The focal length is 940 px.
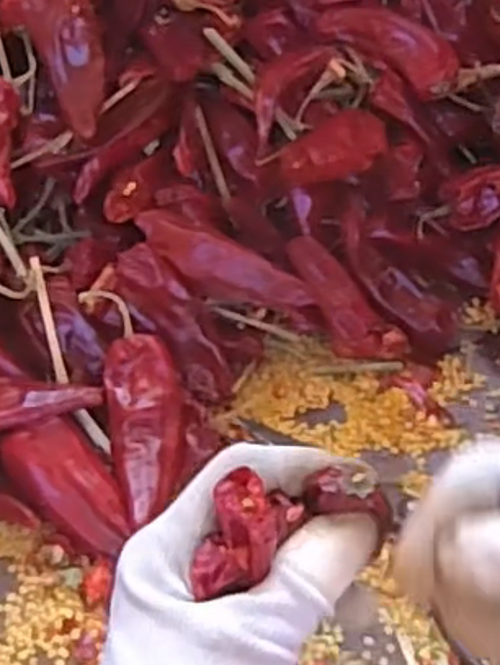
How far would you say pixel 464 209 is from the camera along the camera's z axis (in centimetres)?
47.7

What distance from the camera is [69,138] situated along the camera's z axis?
1.461 feet

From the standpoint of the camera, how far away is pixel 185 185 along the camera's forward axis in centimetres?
47.1

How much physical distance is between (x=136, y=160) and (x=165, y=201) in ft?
0.093

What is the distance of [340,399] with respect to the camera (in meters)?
0.461

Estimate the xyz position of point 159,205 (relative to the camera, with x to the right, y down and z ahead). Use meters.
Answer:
(-0.045, -0.063, 0.459)

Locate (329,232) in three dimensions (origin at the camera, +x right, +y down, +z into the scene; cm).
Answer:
(4.2, -5.3, 49.8)

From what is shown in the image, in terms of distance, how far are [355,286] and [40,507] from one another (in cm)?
18.2

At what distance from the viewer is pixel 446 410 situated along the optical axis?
454mm

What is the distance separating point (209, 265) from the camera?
17.40 inches

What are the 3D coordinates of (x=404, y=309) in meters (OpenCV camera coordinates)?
(0.075, -0.012, 0.461)

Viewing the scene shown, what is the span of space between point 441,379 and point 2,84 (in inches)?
9.91

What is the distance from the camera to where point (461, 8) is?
494 millimetres

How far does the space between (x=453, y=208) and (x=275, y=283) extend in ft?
0.347

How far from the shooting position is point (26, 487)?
411 mm

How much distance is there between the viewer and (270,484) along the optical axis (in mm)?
313

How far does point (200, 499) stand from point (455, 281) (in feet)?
0.798
